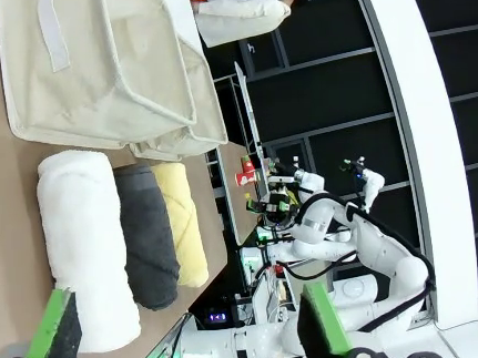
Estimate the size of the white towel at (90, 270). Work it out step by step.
Actual size ~ 20.6 cm
Edges: (70, 151), (104, 351)
Size in the image = sqrt((104 - 70)**2 + (351 - 151)**2) = 203 px
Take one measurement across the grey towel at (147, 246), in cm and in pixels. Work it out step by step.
Actual size ~ 20.4 cm
Edges: (130, 165), (161, 308)
Size in the image = sqrt((161 - 130)**2 + (308 - 165)**2) = 146 px
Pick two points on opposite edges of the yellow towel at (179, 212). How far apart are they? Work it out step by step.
Actual size ~ 22.0 cm
Edges: (168, 163), (196, 286)
Size in the image = sqrt((196 - 168)**2 + (286 - 163)**2) = 126 px
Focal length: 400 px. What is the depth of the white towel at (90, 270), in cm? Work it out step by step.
Depth = focal length * actual size / size in the image = 400 * 20.6 / 203 = 40.6 cm
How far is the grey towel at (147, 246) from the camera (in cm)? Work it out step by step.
Depth = focal length * actual size / size in the image = 400 * 20.4 / 146 = 55.9 cm
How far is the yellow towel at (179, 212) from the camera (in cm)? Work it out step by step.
Depth = focal length * actual size / size in the image = 400 * 22.0 / 126 = 69.8 cm
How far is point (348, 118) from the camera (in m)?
3.817
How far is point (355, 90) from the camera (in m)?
3.752
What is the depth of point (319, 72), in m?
3.820
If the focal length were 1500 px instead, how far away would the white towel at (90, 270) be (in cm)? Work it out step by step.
Depth = focal length * actual size / size in the image = 1500 * 20.6 / 203 = 152.2 cm
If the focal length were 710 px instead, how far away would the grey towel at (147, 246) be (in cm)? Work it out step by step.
Depth = focal length * actual size / size in the image = 710 * 20.4 / 146 = 99.2 cm
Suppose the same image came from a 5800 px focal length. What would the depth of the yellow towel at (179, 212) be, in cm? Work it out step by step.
Depth = focal length * actual size / size in the image = 5800 * 22.0 / 126 = 1012.7 cm
